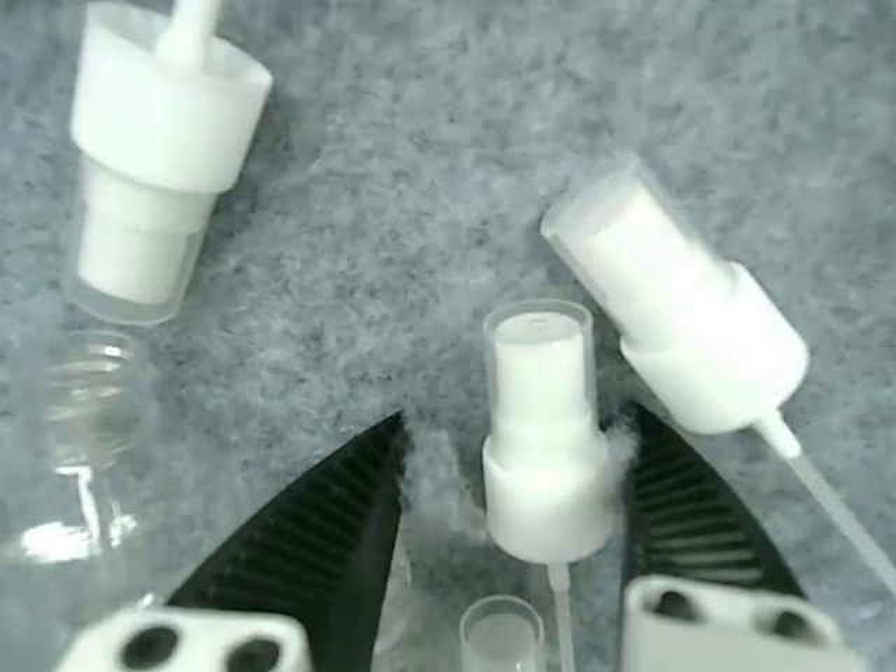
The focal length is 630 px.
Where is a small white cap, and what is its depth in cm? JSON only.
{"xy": [546, 462], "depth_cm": 10.2}
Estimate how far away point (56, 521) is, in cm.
13.4
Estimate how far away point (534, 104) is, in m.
0.095
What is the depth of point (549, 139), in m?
0.097
